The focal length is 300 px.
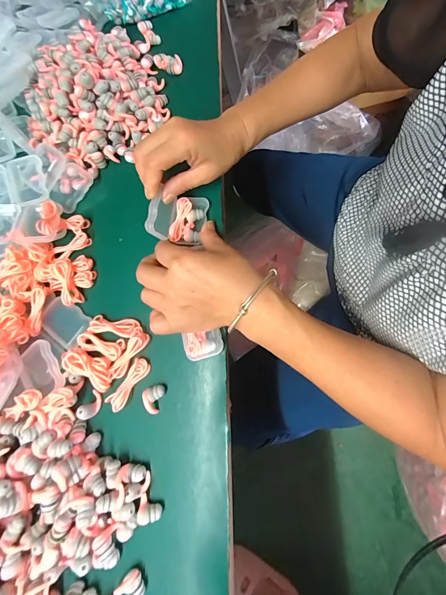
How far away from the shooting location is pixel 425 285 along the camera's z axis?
229 mm

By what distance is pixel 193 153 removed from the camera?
27.1 cm

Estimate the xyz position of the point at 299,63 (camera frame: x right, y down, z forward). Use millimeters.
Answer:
(89, -272, 289)

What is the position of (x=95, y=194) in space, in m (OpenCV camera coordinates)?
(-0.151, -0.135, 0.380)

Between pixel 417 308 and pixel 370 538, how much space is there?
3.016 ft

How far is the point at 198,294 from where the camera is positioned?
0.266 m

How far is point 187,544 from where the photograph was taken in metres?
0.304

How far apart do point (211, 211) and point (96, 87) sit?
0.667 feet

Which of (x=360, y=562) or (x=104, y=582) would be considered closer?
(x=104, y=582)

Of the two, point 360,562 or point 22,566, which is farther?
point 360,562

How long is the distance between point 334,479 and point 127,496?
0.840 metres

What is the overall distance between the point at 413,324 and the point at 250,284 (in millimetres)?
148

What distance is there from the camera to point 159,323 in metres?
0.294

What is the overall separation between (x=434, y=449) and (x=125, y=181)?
41.7 cm

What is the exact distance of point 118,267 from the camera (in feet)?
1.265

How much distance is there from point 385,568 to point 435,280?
967 millimetres

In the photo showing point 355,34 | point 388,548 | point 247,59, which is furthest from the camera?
point 388,548

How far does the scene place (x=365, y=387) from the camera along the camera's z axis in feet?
0.812

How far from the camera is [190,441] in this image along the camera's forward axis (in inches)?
12.43

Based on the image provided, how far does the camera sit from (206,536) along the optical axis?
0.299m

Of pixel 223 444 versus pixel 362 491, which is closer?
pixel 223 444

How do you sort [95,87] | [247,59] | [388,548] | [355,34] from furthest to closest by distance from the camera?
[388,548] → [247,59] → [95,87] → [355,34]

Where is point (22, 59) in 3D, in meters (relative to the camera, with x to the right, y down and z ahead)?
(-0.250, -0.307, 0.369)
